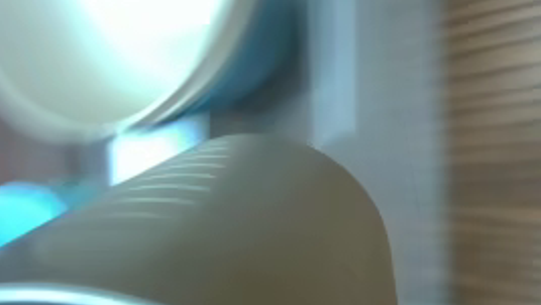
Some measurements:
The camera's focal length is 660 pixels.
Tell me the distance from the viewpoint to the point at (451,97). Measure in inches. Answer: ~12.1 inches.
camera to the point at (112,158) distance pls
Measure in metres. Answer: ~0.436 metres.
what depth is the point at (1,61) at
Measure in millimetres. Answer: ~344 millimetres.
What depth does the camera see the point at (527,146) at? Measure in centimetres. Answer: ~28.6 centimetres.
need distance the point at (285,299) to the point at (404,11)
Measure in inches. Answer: ~10.2 inches.
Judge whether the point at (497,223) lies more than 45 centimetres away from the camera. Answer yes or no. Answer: No.
